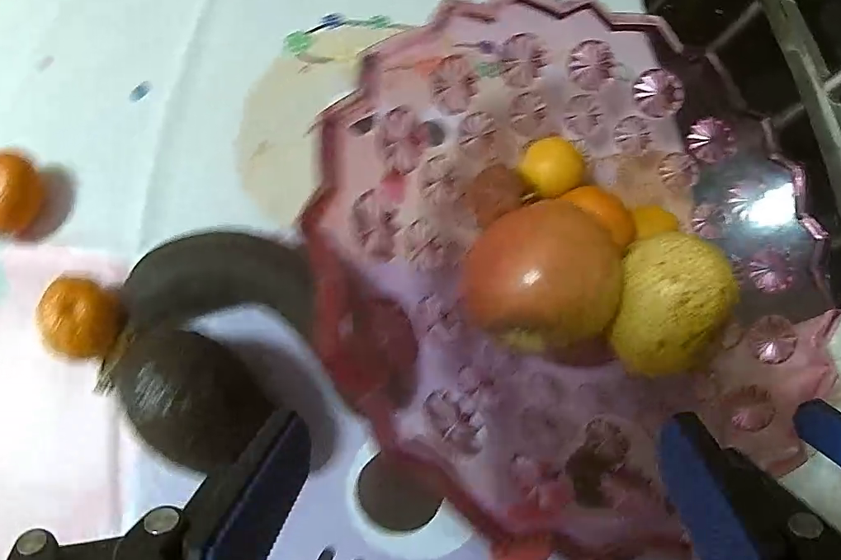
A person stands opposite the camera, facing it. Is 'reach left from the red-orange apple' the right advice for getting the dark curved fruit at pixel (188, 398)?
No.
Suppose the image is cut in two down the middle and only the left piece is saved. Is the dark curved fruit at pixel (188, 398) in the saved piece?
Yes.
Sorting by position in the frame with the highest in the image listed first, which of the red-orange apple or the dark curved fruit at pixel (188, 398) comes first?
The red-orange apple.
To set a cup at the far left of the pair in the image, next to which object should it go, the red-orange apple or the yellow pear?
The red-orange apple.
